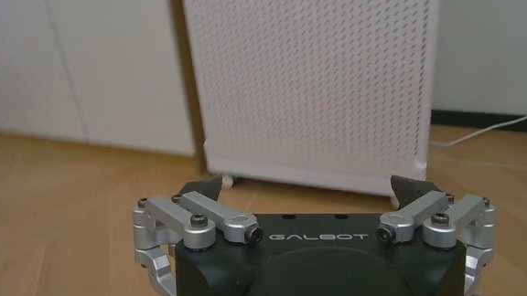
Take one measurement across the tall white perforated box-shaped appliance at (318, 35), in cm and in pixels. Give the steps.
Real span ≈ 53.5 cm
Opposite edges: (189, 35), (435, 35)
Apparent span = 435 − 189 = 246 px
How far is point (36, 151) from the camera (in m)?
1.25
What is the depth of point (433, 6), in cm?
66.4
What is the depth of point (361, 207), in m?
0.89
